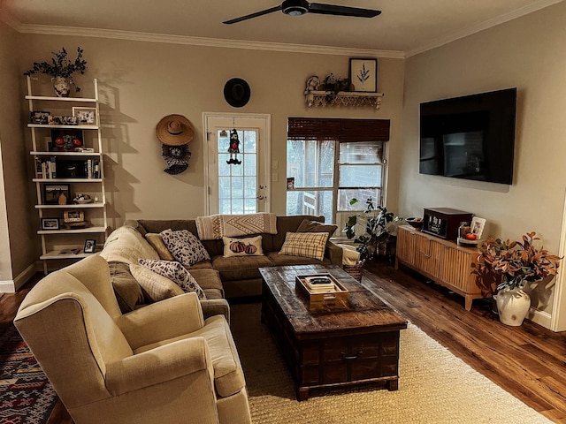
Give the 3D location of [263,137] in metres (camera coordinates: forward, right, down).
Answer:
(5.64, -0.26, -0.99)

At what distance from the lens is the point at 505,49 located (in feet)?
13.7

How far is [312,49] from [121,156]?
282cm

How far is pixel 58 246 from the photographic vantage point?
5180mm

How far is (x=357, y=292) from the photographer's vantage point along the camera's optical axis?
10.1ft

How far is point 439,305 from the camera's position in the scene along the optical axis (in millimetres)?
4273

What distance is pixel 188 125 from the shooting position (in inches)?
209

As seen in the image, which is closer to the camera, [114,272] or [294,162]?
[114,272]

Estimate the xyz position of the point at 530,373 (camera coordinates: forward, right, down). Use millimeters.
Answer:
(2984, 1738, 1135)

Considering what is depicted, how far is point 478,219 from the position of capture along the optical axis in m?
4.39

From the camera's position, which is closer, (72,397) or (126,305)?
(72,397)

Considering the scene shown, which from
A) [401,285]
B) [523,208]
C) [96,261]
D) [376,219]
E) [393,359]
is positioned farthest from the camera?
[376,219]

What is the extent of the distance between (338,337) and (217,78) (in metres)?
3.92

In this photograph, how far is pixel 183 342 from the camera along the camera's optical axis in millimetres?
1955

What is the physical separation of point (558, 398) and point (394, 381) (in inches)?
40.2

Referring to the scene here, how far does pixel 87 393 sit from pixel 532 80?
420cm

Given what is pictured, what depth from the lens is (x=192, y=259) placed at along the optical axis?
4.10m

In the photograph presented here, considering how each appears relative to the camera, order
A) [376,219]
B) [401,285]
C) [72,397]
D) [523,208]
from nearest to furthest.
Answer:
[72,397] → [523,208] → [401,285] → [376,219]

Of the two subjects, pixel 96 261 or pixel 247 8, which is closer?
pixel 96 261

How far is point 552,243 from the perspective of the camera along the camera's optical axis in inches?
144

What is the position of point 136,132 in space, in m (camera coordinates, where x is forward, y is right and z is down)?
(5.25, -1.81, -0.99)

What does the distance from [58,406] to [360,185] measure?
4.66m

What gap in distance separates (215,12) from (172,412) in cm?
368
